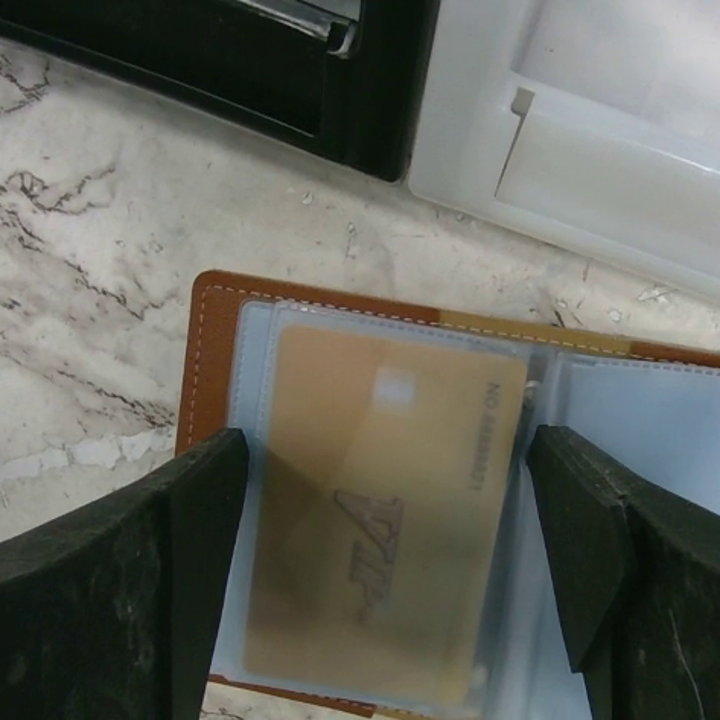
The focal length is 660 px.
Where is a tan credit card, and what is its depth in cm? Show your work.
Position in the image: (391, 411)
Edges: (262, 499), (496, 533)
Span in pixels = √((496 - 262)² + (533 - 499)²) = 236 px
True span ≈ 5.4 cm
Distance = focal length · true span / span in pixels = 660 · 5.4 / 236 = 15.1 cm
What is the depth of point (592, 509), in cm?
10.6
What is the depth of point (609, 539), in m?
0.097
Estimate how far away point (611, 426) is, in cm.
14.4
